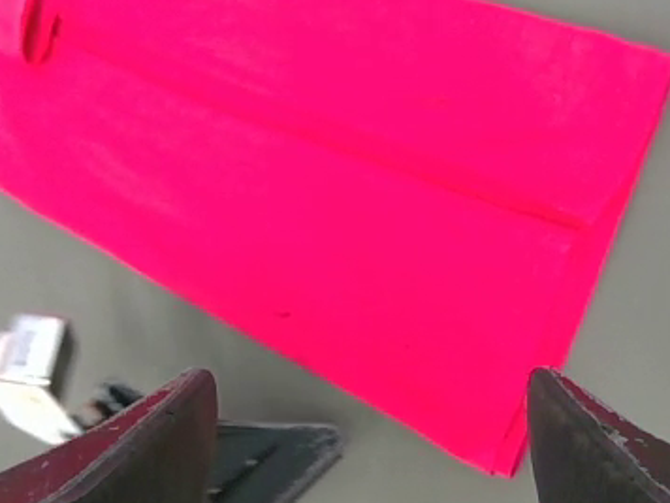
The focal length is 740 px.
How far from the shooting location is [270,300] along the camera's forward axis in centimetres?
44.1

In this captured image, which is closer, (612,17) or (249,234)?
(612,17)

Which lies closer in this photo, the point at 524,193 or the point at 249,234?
the point at 524,193

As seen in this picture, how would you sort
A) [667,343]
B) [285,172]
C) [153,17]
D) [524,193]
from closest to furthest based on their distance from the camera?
[667,343]
[524,193]
[285,172]
[153,17]

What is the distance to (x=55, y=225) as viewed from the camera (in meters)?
0.532

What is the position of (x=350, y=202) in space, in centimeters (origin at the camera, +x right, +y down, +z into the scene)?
(1.0, -2.8, 42.1)

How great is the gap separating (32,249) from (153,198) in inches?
4.55

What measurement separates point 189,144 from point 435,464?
9.84 inches

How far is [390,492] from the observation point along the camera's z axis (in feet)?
1.304

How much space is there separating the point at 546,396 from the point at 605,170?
0.839 feet

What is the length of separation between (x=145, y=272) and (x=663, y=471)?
431mm

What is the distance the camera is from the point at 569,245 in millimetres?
362

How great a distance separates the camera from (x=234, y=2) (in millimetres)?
472

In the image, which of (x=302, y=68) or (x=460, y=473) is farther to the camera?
(x=302, y=68)

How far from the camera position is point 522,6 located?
0.388 m

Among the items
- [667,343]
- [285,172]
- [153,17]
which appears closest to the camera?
[667,343]

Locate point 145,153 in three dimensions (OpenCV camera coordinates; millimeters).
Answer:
(-123, -64, 494)

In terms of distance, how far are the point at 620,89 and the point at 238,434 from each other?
25.6 centimetres

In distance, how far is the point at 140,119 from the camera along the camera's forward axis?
49.9cm

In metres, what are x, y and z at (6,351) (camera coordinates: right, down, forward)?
(-0.161, 0.049, 0.371)

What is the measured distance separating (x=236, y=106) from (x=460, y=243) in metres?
0.170

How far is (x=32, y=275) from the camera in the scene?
1.763ft

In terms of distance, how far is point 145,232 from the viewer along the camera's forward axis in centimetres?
48.9
